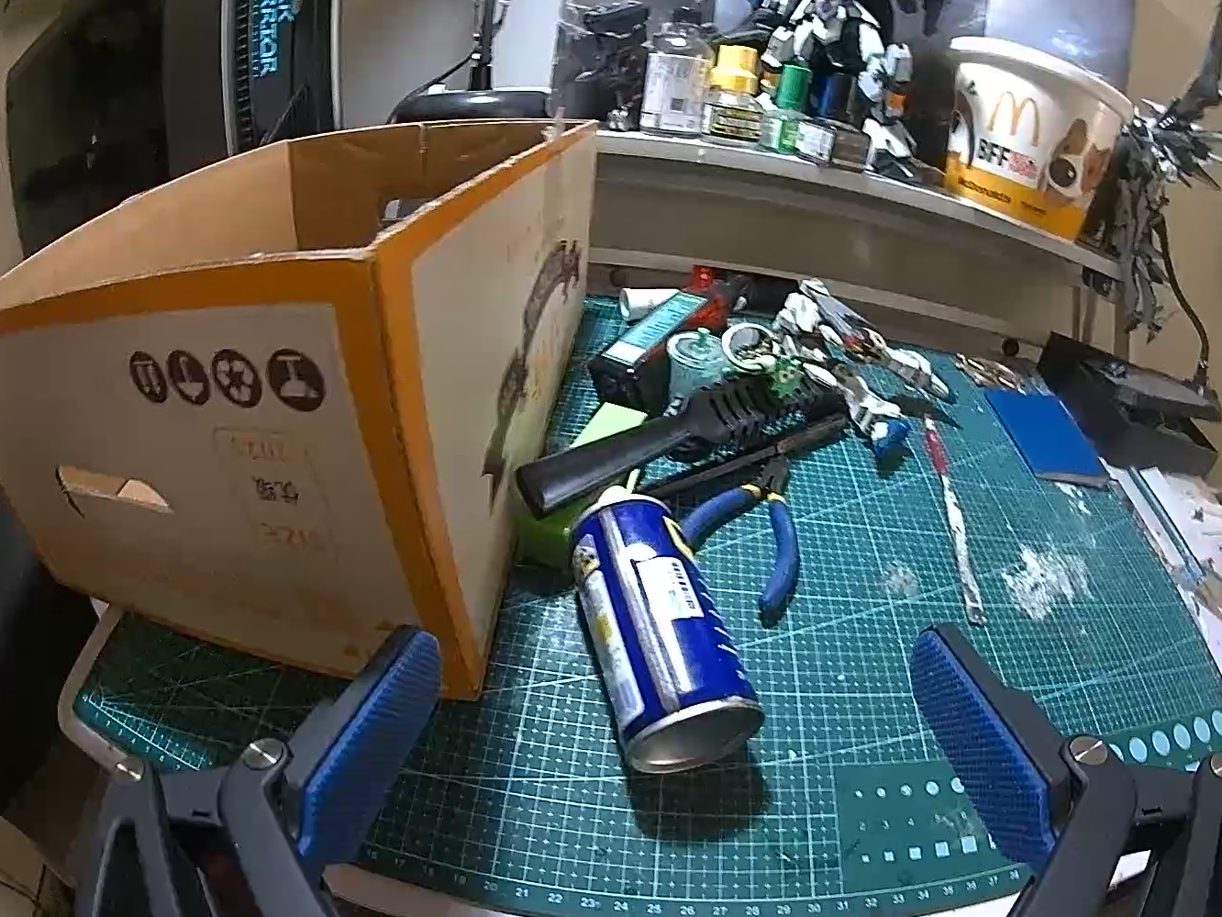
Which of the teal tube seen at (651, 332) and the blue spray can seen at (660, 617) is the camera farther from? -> the teal tube
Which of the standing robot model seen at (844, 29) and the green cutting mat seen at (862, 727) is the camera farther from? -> the standing robot model
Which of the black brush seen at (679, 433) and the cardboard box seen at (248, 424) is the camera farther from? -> the black brush
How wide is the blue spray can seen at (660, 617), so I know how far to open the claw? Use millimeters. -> 41 millimeters
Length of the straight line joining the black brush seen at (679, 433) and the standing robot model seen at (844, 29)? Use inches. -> 14.8 inches
